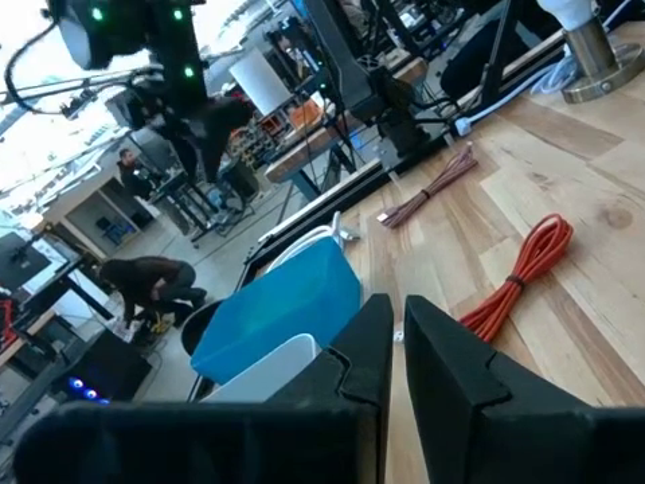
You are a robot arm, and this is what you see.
Depth reading at pixel (501, 168), in centimeters? Return JSON.
Answer: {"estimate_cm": 52}
Which is the closer of the two, pixel (520, 166) or pixel (601, 265)? Return JSON.
Answer: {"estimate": "pixel (601, 265)"}
How far off is pixel (26, 327) from whoever took this picture, in centimeters? Return JSON.
Answer: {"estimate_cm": 341}
Could you tell me how far apart pixel (26, 327) and pixel (225, 313) really are, in centimeters? Return JSON.
Answer: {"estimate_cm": 356}
I'm trying to tell which is farther from the camera, pixel (225, 313) or pixel (513, 227). Return JSON.
Answer: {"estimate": "pixel (225, 313)"}
